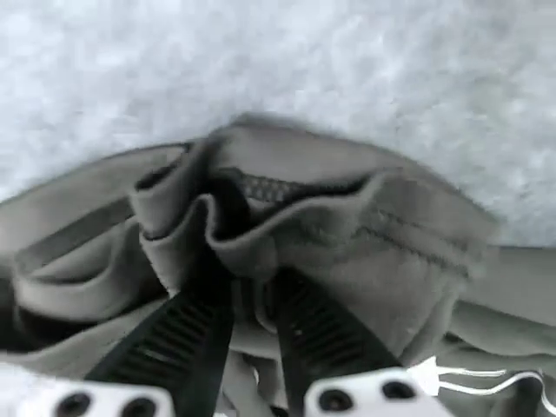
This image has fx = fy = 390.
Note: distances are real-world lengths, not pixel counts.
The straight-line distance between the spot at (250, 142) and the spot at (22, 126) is 5.7 cm.
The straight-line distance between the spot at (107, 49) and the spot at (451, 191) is 9.5 cm.
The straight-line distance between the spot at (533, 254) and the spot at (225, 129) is 10.6 cm.
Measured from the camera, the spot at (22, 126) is 9.9 cm away.
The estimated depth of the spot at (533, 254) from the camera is 12.7 cm.
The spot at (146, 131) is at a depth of 10.1 cm.
